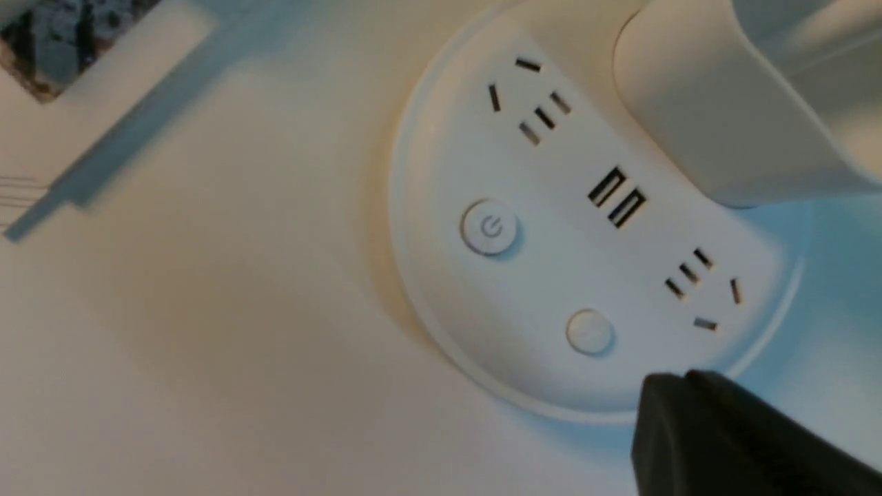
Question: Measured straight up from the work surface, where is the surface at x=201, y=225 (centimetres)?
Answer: 0.0

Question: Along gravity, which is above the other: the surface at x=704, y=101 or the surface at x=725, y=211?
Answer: surface at x=704, y=101

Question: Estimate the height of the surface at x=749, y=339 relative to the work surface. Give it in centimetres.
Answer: 2.9

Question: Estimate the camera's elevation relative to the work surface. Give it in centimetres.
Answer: 19.7

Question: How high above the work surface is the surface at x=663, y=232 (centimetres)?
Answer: 3.0

